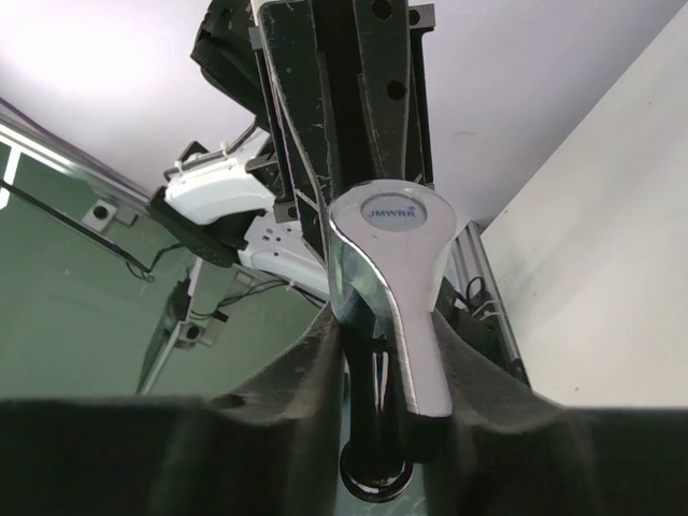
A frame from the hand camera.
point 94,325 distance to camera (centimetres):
142
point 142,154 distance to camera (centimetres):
85
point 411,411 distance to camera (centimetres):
8
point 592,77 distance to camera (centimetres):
69
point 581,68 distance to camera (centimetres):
69
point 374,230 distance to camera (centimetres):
10
